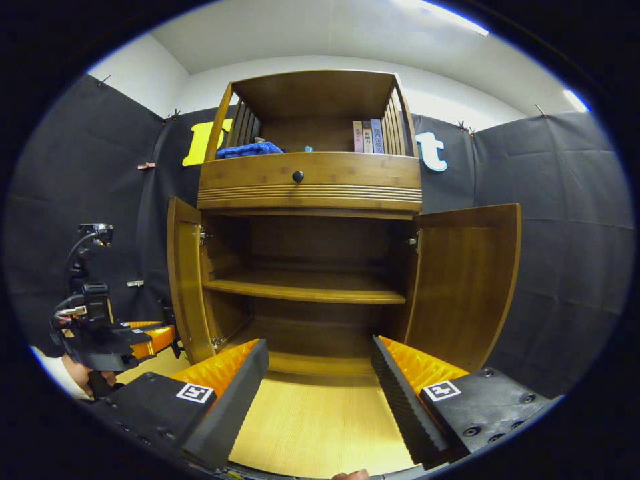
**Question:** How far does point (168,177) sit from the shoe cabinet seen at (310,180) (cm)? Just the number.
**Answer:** 85.2

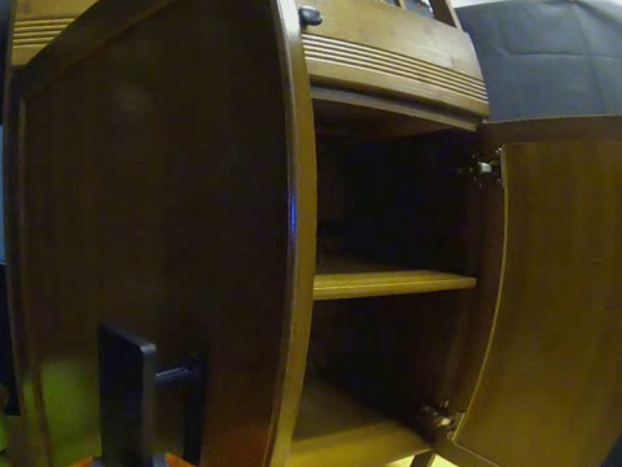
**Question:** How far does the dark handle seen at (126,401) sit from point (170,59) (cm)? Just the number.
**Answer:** 14.6

